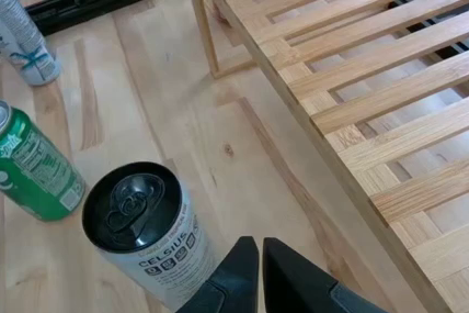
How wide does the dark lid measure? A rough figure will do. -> 2 inches.
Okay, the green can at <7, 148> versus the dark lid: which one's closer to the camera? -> The dark lid.
